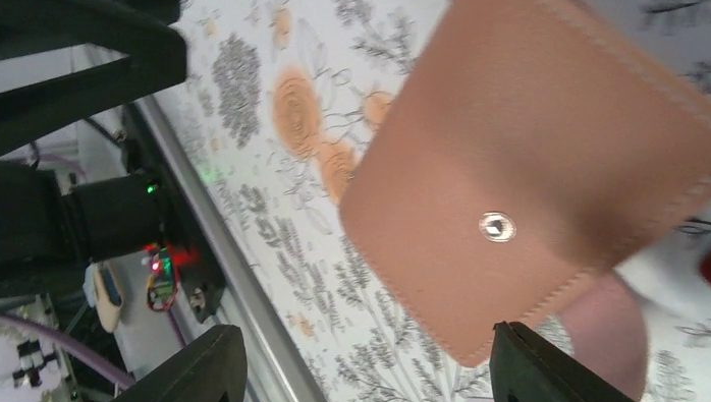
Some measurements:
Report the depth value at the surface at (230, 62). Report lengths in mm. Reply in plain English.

The surface at (230, 62) is at a depth of 244 millimetres.

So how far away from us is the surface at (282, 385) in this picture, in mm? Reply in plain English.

In this image, the depth of the surface at (282, 385) is roughly 281 millimetres.

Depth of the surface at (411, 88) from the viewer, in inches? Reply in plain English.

From the lens, the surface at (411, 88) is about 4.9 inches away.

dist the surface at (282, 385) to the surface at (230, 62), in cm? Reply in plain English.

From the surface at (282, 385) to the surface at (230, 62) it is 20.0 centimetres.

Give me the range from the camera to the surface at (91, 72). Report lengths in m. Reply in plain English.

The depth of the surface at (91, 72) is 0.121 metres.

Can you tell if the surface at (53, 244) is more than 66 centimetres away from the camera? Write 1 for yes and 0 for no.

0

